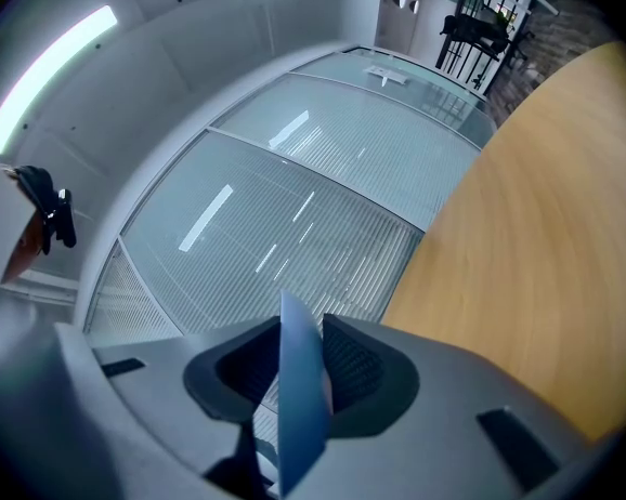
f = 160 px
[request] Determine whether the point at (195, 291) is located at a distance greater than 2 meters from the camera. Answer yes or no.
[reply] no
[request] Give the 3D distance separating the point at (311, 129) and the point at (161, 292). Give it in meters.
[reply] Somewhere around 1.356 meters.
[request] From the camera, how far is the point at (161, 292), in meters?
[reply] The depth is 0.704 meters.
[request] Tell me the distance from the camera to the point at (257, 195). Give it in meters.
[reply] 0.811 meters, roughly.
